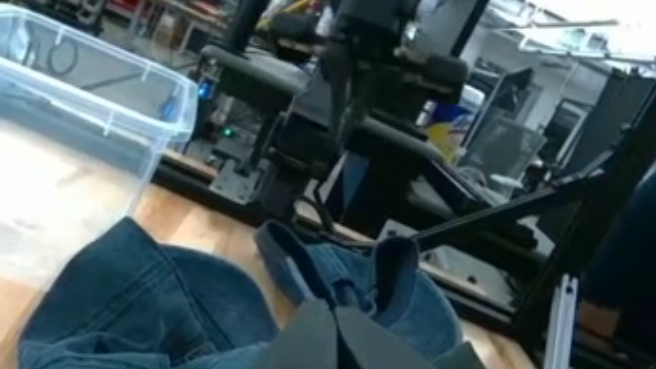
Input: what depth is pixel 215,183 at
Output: about 30.2 inches
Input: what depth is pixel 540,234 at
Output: about 34.0 inches
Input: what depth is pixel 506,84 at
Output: about 139.6 inches
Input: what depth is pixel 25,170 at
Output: about 16.6 inches
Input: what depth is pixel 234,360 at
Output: about 14.0 inches
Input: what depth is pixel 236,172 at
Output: about 32.7 inches
